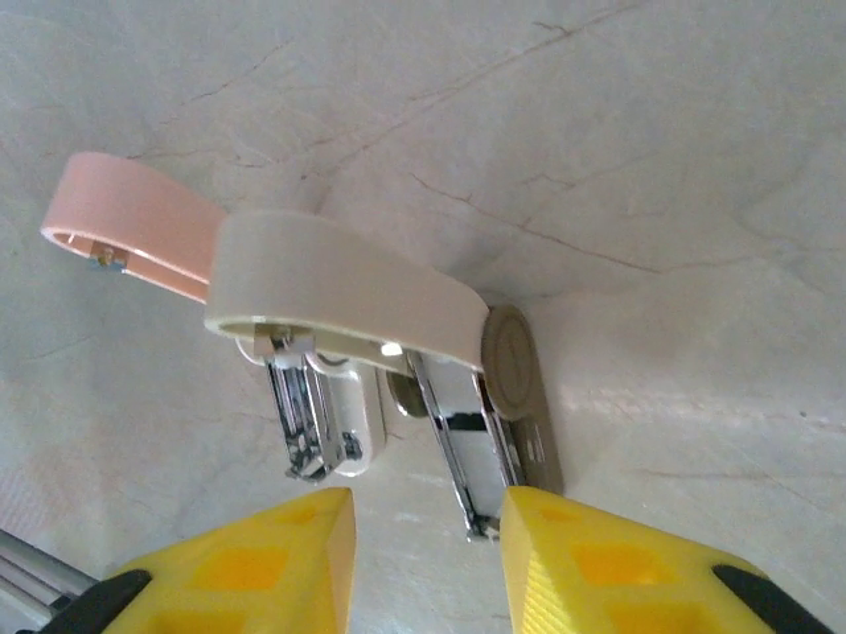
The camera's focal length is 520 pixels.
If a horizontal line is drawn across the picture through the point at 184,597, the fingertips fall above it.
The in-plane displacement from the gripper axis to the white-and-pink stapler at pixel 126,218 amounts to 5.2 cm to the left and 4.8 cm up.
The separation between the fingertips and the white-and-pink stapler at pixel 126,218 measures 7.4 cm.
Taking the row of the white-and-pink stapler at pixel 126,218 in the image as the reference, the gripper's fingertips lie below it.
